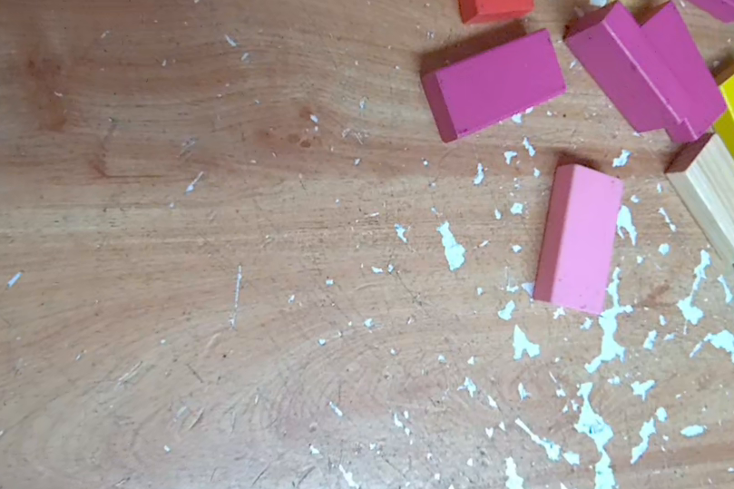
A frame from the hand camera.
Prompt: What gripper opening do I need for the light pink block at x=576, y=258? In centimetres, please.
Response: 3.2 centimetres

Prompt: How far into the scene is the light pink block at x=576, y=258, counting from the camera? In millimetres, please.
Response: 271 millimetres

